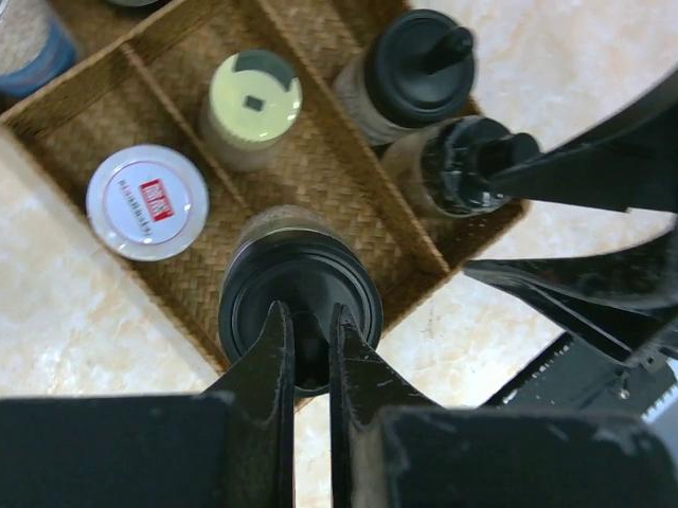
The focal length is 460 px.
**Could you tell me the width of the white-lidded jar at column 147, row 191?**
~6.2 centimeters

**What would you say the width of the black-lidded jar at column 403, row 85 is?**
~5.8 centimeters

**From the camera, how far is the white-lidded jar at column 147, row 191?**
~24.1 centimeters

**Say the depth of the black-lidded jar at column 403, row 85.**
~25.2 centimeters

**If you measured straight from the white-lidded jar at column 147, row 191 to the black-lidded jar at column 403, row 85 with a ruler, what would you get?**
~15.0 centimeters

